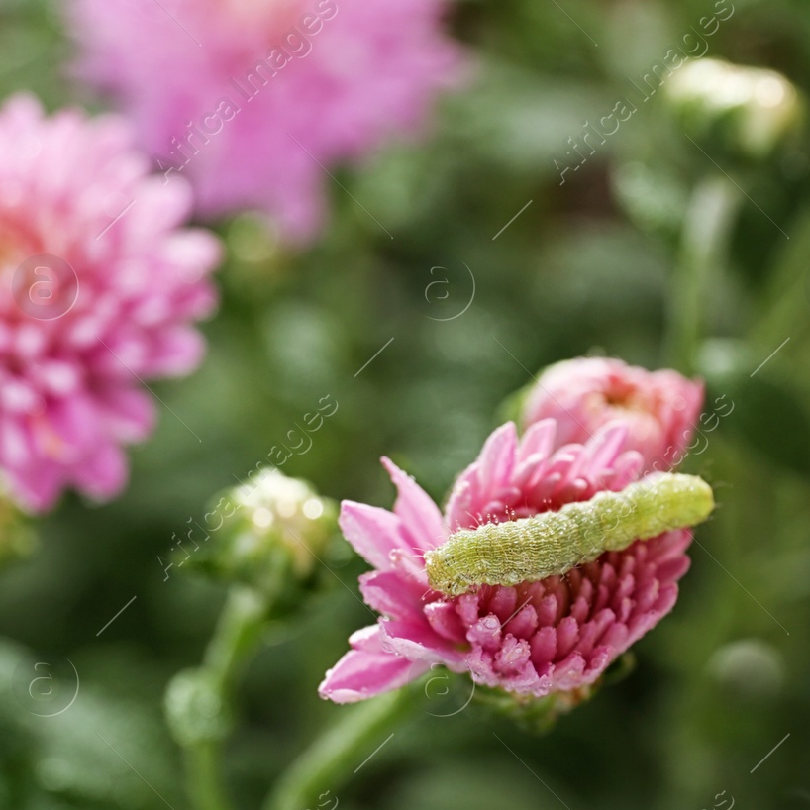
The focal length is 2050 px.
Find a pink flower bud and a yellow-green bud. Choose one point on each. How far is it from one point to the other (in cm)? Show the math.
Pink flower bud: at (620, 403), depth ~ 18.9 cm
Yellow-green bud: at (271, 533), depth ~ 20.2 cm
Gap across the image ~ 3.4 cm
Depth gap = 20.2 - 18.9 = 1.3 cm
Distance = sqrt(gap across the image**2 + depth gap**2) = sqrt(3.4**2 + 1.3**2) = 3.6 cm
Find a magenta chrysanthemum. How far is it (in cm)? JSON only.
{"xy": [8, 282], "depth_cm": 21.9}
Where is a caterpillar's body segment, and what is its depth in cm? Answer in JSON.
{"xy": [568, 535], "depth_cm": 16.9}
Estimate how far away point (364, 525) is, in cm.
17.4
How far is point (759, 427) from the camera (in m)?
0.227
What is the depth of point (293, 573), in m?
0.203
